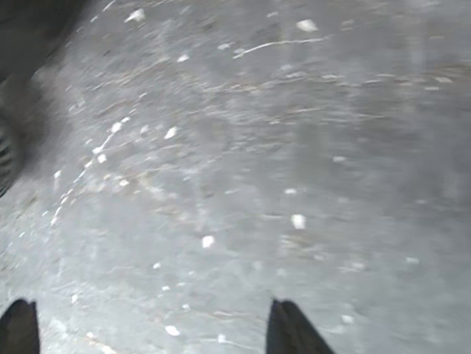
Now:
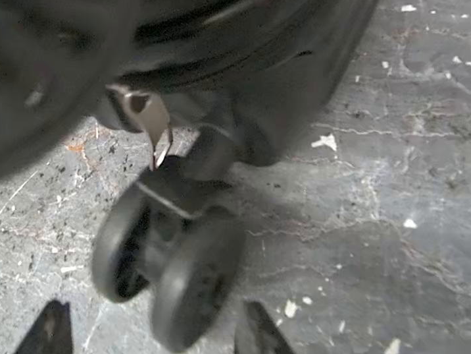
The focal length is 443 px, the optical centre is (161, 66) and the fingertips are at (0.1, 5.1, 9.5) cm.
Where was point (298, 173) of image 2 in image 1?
[119, 42]
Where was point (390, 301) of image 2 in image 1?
[170, 107]
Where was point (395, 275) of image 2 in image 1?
[172, 92]
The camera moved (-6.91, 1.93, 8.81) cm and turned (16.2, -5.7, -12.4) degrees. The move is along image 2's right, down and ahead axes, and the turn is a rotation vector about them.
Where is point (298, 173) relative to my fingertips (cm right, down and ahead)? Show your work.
Match in image 1: (119, 42)
Lens distortion: small
Corrected for the turn = (119, 42) rotated by (-16.2, 5.7, 12.4) degrees = (155, 164)
Parallax in x = 155 - 298 = -143 px
Pixels from centre = 155 - 161 = -6 px
Depth = (focal length * move right - pixels from centre * move ahead) / parallax = (443 * (-6.91) - (-6) * 8.81) / (-143) = (-3061.13 - (-52.86)) / (-143) = -3008.27 / (-143) = 21.0 cm
Right of the camera ≈ 6.5 cm
Down from the camera ≈ 4.8 cm
From the fingertips = (right, down, depth) - fingertips = (6.5, 4.8, 21.0) - (0.1, 5.1, 9.5) = (6.4, -0.3, 11.5) cm
If I closed now, would that point be between the fingertips? no
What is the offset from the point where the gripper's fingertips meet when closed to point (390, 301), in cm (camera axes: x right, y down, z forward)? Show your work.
Match in image 1: (170, 107)
Lens distortion: small
Corrected for the turn = (170, 107) rotated by (-16.2, 5.7, 12.4) degrees = (192, 246)
Parallax in x = 192 - 390 = -198 px
Pixels from centre = 192 - 161 = 31 px
Depth = (focal length * move right - pixels from centre * move ahead) / parallax = (443 * (-6.91) - 31 * 8.81) / (-198) = (-3061.13 - 273.11) / (-198) = -3334.24 / (-198) = 16.8 cm
Right of the camera ≈ 8.7 cm
Down from the camera ≈ 8.3 cm
From the fingertips = (right, down, depth) - fingertips = (8.7, 8.3, 16.8) - (0.1, 5.1, 9.5) = (8.6, 3.2, 7.3) cm
If I closed now, would that point be between the fingertips? no
